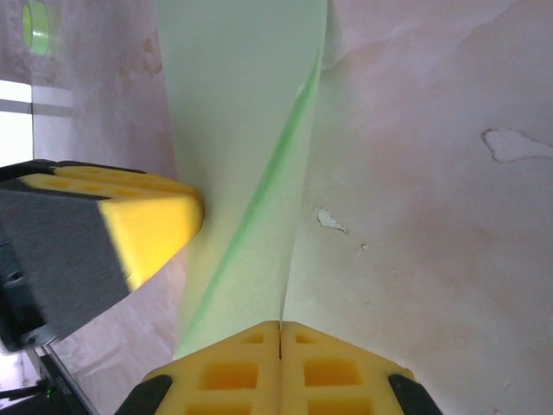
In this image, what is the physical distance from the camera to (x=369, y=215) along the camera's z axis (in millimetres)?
97

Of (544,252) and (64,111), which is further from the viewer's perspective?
(64,111)

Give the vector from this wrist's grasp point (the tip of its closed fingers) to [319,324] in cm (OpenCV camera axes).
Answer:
(1.4, 0.3, 2.1)

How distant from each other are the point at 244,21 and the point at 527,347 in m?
0.13

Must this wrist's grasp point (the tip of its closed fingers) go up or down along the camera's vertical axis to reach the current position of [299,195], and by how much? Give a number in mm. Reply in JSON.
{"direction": "up", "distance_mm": 41}

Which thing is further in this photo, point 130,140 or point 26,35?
point 26,35

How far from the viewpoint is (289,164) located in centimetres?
11.7

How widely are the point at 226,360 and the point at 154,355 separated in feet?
0.54

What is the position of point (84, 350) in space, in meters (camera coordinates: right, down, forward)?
(-0.184, 0.133, 0.321)

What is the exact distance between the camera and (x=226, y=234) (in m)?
0.14

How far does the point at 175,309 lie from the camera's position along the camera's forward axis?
184mm

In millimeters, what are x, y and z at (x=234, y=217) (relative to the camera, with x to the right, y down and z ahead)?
(-17, 3, 141)

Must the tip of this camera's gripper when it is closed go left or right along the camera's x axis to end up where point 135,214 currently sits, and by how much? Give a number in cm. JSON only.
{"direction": "left", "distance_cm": 5.2}

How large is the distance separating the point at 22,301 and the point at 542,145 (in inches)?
6.73

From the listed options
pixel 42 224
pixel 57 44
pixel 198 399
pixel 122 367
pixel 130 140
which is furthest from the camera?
pixel 57 44

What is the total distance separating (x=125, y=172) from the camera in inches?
6.38

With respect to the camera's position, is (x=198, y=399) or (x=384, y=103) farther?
(x=384, y=103)

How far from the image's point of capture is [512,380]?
0.07 metres

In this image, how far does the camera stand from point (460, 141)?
0.258 ft

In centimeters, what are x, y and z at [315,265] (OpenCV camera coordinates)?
(1.3, 1.8, 11.3)

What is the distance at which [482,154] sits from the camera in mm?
76

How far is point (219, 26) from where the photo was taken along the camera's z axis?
13.7 cm

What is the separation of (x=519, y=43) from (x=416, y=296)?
0.06 m

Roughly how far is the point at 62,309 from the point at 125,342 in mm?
135

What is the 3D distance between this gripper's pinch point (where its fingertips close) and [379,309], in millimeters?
30

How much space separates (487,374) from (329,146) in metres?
0.07

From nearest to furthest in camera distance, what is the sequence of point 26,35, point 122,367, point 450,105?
point 450,105, point 122,367, point 26,35
